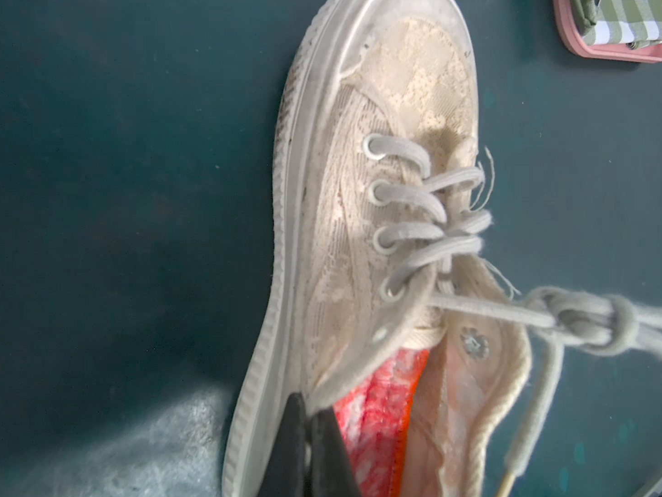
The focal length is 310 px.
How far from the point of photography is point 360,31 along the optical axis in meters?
0.122

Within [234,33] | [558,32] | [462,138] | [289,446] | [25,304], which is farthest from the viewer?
[558,32]

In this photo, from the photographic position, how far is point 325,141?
0.114 m

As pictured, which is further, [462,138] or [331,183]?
[462,138]

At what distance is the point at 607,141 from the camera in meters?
0.310

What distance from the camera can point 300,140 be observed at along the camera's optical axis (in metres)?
0.115

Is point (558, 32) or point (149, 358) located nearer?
point (149, 358)

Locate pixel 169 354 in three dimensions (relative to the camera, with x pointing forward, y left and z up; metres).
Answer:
(0.118, 0.065, -0.040)

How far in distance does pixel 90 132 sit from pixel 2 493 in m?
0.117

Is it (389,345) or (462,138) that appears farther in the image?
(462,138)

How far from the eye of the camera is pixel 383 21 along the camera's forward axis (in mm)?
128

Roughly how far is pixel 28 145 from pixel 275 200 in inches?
3.41

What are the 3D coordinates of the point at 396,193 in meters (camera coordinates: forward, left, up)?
(0.120, -0.025, 0.020)

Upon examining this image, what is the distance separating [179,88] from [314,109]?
5.8cm

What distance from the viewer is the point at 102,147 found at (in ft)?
0.354

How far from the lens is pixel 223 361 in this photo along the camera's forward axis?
0.128 metres

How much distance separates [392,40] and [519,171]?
0.156 m

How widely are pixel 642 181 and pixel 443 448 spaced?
0.392 metres

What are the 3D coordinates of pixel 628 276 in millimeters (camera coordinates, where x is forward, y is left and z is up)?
(323, -290, -25)

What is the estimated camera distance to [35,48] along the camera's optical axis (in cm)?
9.8

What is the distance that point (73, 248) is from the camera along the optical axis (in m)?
0.103

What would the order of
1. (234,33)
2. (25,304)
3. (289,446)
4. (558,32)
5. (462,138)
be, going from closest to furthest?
(289,446) < (25,304) < (234,33) < (462,138) < (558,32)

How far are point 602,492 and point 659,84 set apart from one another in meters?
0.408
